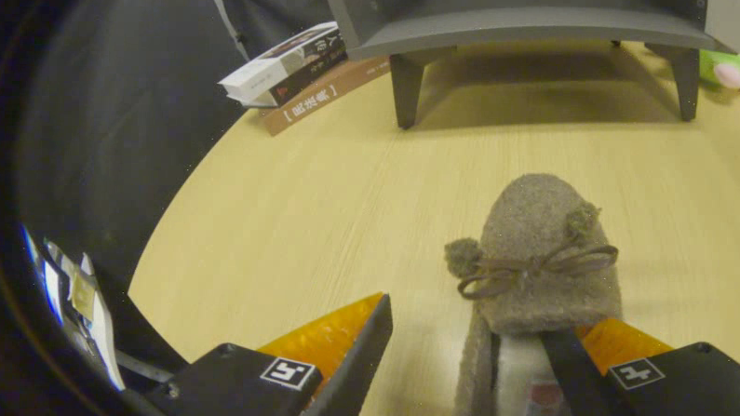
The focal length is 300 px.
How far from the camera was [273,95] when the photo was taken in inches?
17.08

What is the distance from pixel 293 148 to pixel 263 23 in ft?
2.183

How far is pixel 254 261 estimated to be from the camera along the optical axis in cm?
28.8

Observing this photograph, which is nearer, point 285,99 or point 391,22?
point 391,22

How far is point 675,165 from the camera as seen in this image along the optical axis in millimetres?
162

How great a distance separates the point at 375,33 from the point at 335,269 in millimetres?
266

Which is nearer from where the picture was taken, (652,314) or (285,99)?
(652,314)

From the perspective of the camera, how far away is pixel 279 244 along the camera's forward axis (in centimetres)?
29.1

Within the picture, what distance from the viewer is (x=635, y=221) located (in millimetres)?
157

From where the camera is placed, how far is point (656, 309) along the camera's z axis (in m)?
0.111

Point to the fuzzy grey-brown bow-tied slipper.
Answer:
[533,281]

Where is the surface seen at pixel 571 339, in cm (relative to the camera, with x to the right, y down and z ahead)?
(7.2, 6.3, 8.7)

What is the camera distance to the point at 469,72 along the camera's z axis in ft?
1.252

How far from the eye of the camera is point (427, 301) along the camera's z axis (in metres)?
0.194

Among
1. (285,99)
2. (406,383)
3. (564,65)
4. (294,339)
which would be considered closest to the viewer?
(294,339)

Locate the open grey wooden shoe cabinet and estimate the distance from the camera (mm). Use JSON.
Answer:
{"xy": [507, 20], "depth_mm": 196}

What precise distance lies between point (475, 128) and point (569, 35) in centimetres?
15.4

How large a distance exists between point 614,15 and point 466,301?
329 millimetres

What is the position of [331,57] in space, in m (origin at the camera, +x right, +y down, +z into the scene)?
(-0.088, -0.299, 0.472)
